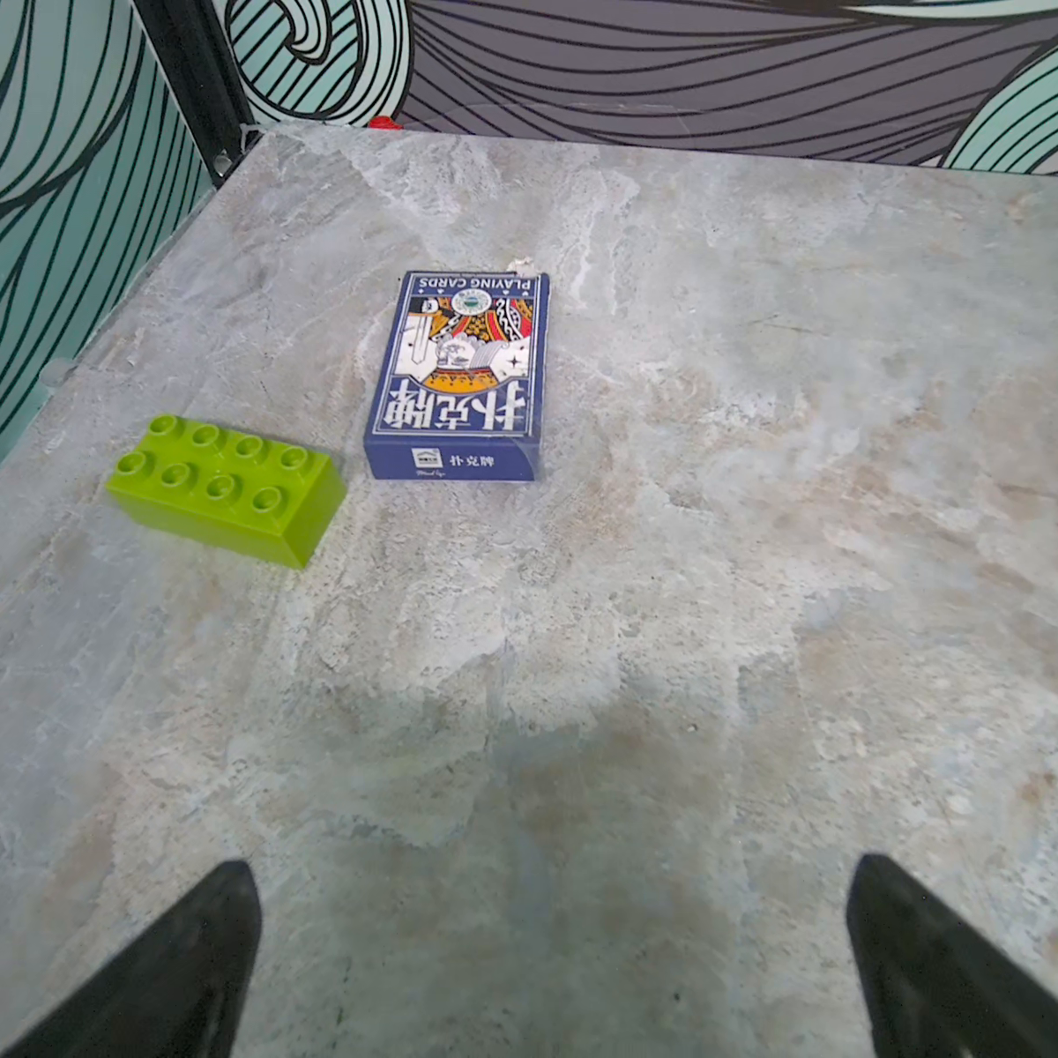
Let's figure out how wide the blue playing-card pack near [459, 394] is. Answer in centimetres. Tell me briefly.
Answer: The span of the blue playing-card pack near [459, 394] from edge to edge is 6.1 centimetres.
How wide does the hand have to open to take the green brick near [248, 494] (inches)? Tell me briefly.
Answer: The width across the green brick near [248, 494] works out to 1.4 inches.
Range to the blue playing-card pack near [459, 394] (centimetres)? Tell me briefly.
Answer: From the viewpoint of this photo, the blue playing-card pack near [459, 394] is 21.5 centimetres away.
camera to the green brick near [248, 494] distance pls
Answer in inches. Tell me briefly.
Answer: From where the picture was taken, the green brick near [248, 494] is about 7.6 inches away.
